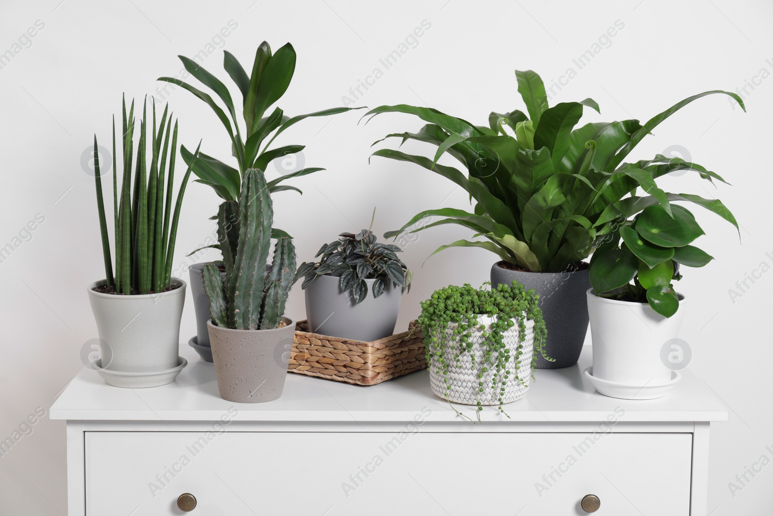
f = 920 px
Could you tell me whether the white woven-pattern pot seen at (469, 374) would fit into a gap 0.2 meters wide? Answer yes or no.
yes
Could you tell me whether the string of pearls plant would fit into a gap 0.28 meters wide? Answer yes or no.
yes
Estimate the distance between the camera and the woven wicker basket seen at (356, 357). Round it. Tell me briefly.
Close to 1.4 meters.
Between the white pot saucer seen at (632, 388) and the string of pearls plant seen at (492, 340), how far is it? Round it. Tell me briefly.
Best guess: 0.2 meters.
